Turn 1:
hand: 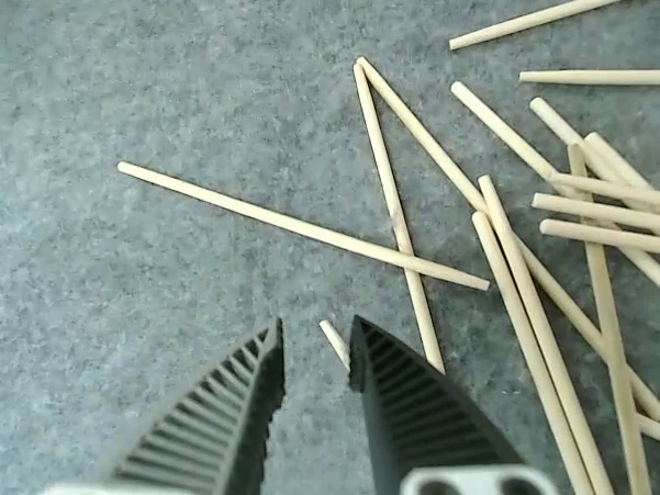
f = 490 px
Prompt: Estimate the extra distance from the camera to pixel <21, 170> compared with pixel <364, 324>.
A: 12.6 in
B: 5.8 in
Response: B: 5.8 in

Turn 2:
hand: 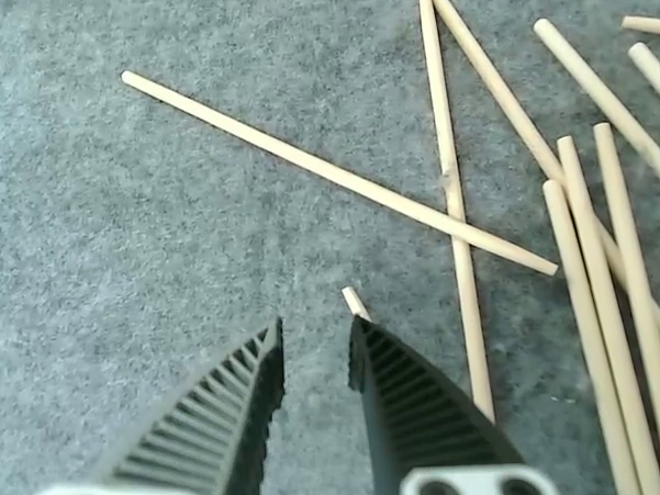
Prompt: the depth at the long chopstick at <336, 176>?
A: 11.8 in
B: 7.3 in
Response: B: 7.3 in

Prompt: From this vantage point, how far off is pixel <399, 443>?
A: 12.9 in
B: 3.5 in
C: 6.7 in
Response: B: 3.5 in

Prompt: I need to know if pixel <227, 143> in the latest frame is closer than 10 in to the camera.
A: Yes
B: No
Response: A: Yes

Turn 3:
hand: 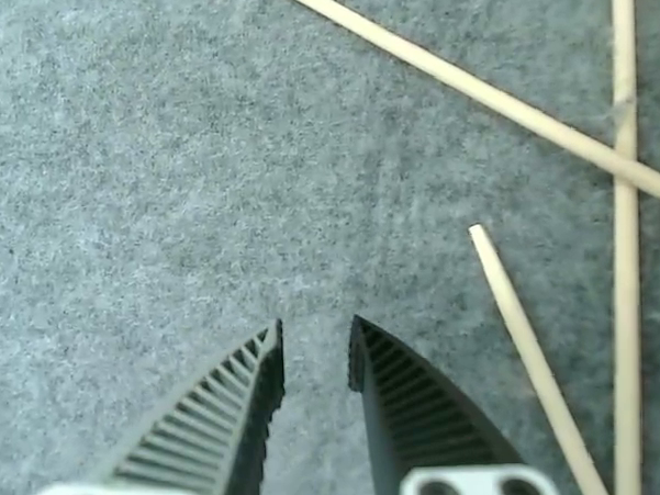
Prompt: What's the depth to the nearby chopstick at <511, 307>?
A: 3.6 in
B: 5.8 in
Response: B: 5.8 in

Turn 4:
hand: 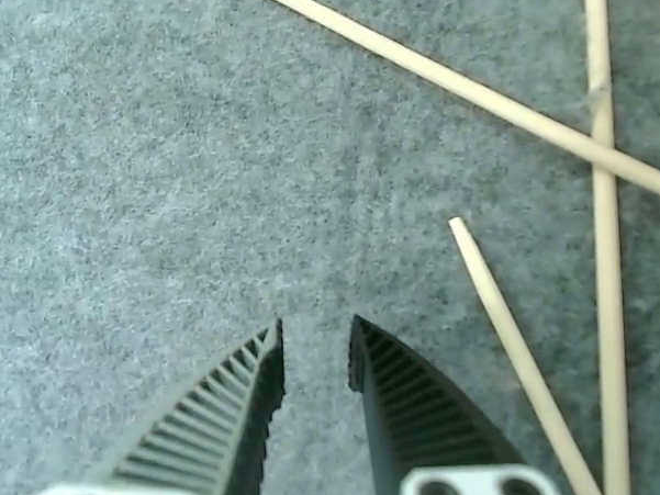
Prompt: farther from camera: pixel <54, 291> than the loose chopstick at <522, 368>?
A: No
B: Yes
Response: B: Yes

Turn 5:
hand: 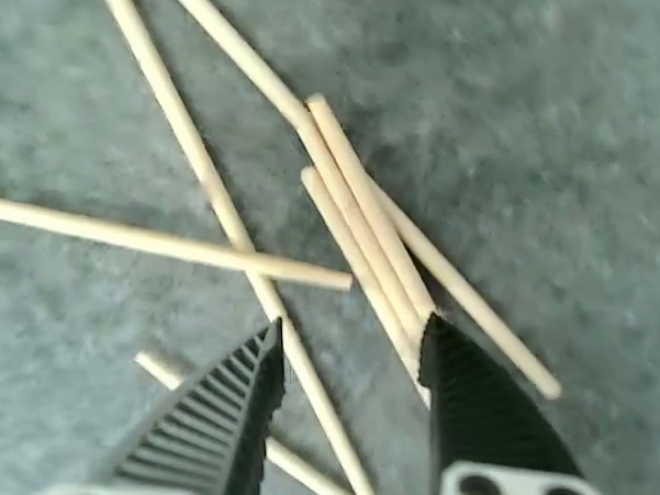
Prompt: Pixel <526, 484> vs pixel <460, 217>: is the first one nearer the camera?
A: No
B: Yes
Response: B: Yes

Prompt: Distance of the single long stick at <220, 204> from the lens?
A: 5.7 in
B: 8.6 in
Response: A: 5.7 in

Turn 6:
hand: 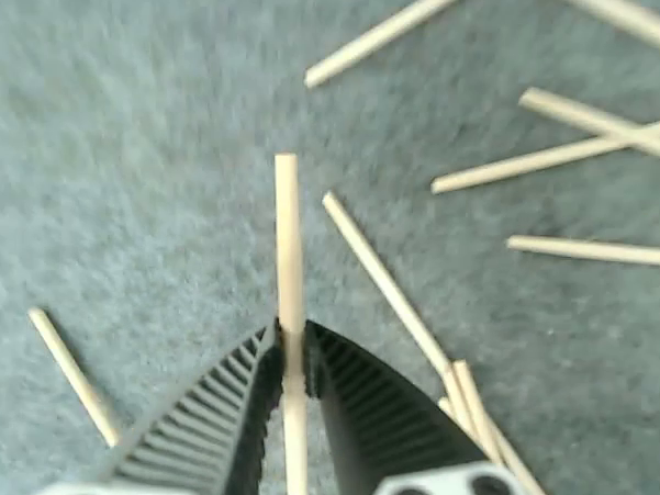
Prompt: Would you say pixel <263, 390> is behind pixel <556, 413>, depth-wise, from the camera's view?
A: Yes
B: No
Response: B: No

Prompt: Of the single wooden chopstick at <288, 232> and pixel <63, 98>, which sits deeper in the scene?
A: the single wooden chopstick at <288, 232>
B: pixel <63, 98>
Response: B: pixel <63, 98>

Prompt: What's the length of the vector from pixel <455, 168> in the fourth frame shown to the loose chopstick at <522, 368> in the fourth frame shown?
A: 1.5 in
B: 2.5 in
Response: B: 2.5 in

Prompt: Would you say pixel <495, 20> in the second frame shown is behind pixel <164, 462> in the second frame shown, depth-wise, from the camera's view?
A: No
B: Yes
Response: B: Yes

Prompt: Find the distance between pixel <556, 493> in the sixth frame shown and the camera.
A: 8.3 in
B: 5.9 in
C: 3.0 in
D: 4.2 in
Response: A: 8.3 in

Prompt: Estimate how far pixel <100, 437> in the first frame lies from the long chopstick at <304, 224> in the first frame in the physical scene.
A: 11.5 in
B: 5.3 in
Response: B: 5.3 in

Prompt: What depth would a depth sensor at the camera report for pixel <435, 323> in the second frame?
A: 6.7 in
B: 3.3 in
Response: A: 6.7 in

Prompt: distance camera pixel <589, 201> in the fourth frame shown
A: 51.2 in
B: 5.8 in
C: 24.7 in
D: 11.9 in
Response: B: 5.8 in

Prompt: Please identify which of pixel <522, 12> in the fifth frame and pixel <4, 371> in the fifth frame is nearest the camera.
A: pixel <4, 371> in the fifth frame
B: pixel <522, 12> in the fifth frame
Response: B: pixel <522, 12> in the fifth frame

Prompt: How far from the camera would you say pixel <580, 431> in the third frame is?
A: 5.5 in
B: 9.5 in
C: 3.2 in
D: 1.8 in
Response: A: 5.5 in

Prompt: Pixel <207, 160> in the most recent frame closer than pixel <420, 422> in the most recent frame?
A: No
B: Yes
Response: A: No

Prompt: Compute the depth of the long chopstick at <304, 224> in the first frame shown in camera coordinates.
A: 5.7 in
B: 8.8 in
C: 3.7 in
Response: B: 8.8 in

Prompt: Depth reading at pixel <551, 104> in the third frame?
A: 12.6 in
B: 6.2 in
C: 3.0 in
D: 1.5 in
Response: B: 6.2 in

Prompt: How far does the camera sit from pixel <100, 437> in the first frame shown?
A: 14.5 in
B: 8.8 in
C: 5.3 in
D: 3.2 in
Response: B: 8.8 in

